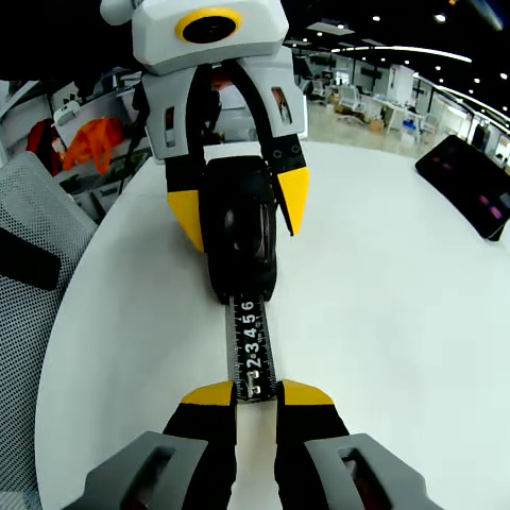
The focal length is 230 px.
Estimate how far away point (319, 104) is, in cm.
348.2
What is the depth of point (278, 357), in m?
0.143
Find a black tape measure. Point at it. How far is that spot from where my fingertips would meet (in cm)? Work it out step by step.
Where the fingertips would meet: pixel (264, 372), depth ≈ 12.5 cm
Black tape measure: pixel (251, 347), depth ≈ 13.1 cm
Forward = object depth − fingertip depth = 13.1 − 12.5 = 0.6 cm
Right of the fingertips ≈ -0.8 cm
Down from the fingertips ≈ -1.4 cm
Straight-line distance = √(forward² + right² + down²) = √(0.6² + (-0.8)² + (-1.4)²) = 1.7 cm
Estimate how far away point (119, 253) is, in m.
0.215
